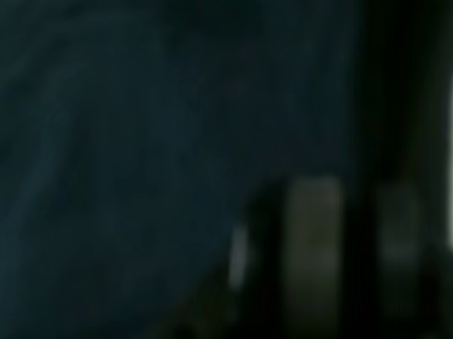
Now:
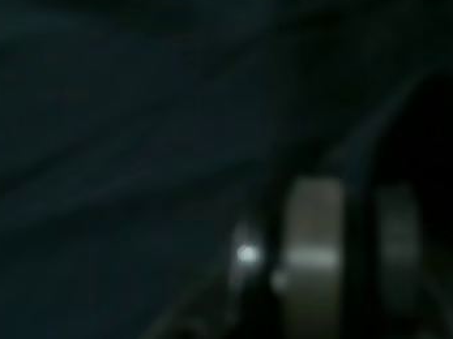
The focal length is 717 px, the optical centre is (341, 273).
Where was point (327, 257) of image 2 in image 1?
moved
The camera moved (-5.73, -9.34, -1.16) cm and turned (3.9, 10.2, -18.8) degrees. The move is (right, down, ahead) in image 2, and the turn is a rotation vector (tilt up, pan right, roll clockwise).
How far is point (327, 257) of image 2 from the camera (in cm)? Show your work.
In image 1: it moved, so can't triangulate
Estimated depth ≈ 9.3 cm
